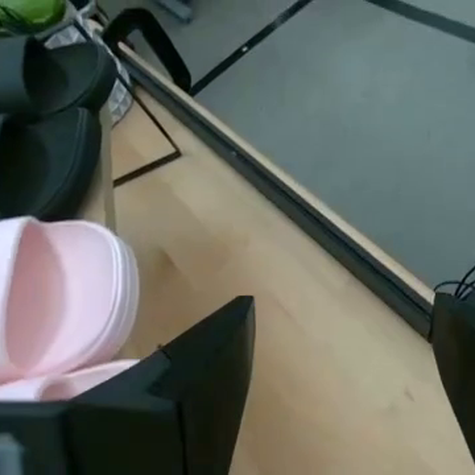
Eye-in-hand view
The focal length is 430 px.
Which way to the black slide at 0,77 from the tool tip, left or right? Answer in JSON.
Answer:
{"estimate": "left"}
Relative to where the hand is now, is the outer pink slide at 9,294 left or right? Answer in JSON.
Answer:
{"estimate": "left"}
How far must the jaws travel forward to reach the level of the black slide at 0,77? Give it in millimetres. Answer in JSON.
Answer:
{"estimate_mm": 226}
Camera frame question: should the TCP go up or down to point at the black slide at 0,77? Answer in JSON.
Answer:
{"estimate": "up"}
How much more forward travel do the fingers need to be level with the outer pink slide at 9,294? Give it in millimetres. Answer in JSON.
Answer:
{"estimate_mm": 81}
